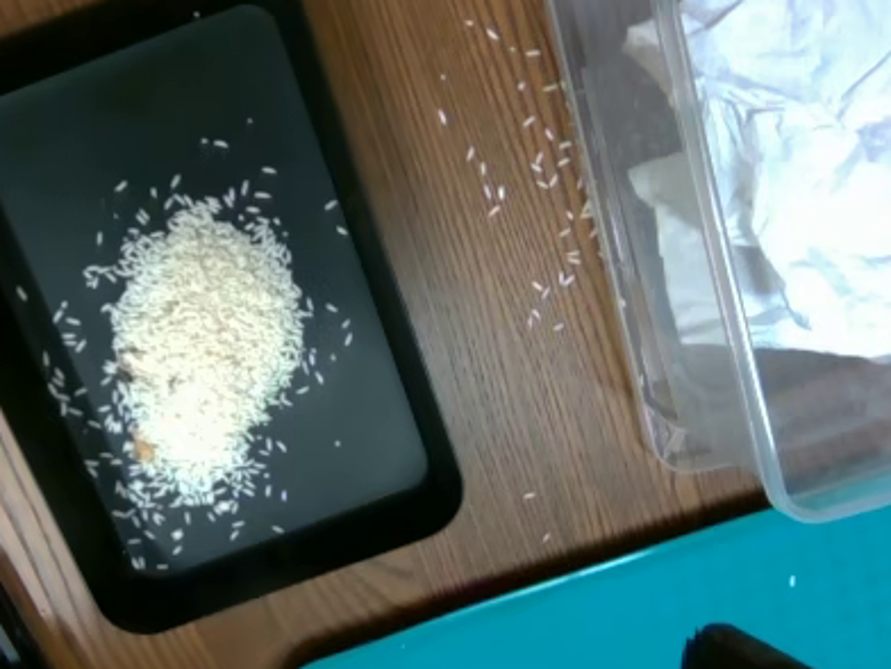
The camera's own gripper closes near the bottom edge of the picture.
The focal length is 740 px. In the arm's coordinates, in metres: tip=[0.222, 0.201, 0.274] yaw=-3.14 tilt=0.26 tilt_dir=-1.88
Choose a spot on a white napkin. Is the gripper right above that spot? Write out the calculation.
White napkin: pixel (855, 221)
Spot straight below the gripper: (289, 340)
Offset right in the picture ≈ 0.252 m
Offset up in the picture ≈ 0.062 m
Picture right, in the arm's axes = (cos(yaw), sin(yaw)) = (cos(-3.14), sin(-3.14)) = (-1.000, -0.002)
Picture up, in the arm's axes = (-sin(yaw), cos(yaw)) = (0.002, -1.000)
Move = offset right × picture right + offset up × picture up = 0.252 × (-1.000, -0.002) + 0.062 × (0.002, -1.000) = (-0.252, -0.063) m
Target = tip + move = (0.222, 0.201) + (-0.252, -0.063) = (-0.030, 0.138) m
Length of the move = √((-0.252)² + (-0.063)²) = 0.260 m
Lined up (within 0.02 m)? 0.260 ≥ 0.02, so no
